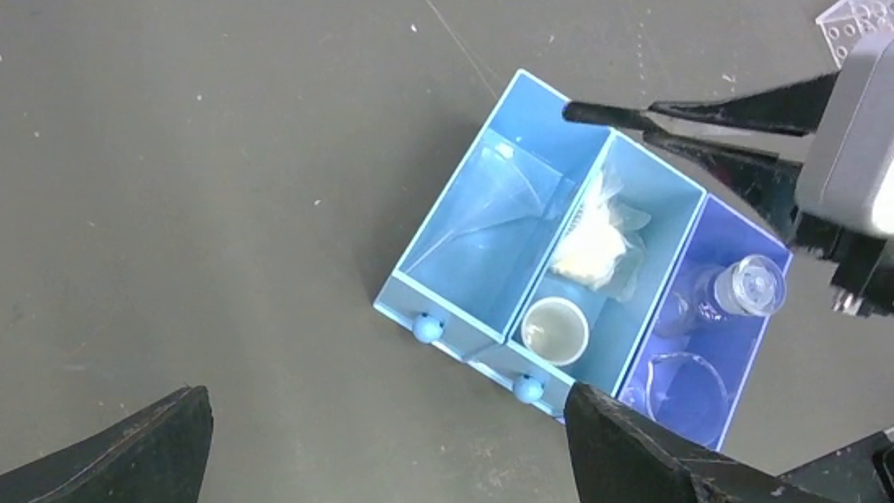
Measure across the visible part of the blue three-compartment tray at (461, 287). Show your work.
Real size ≈ 23.1 cm
Edges: (444, 188), (746, 377)
Size in pixels = √((746 - 444)² + (377 - 188)²) = 356 px
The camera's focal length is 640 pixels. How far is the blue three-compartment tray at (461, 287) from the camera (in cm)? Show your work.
Depth = focal length · real size / size in pixels = 640 · 23.1 / 356 = 41.5 cm
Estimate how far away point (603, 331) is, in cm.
43.5
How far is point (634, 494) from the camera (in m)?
0.106
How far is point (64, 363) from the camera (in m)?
0.380
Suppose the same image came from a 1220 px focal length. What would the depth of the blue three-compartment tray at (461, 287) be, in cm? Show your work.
Depth = focal length · real size / size in pixels = 1220 · 23.1 / 356 = 79.2 cm
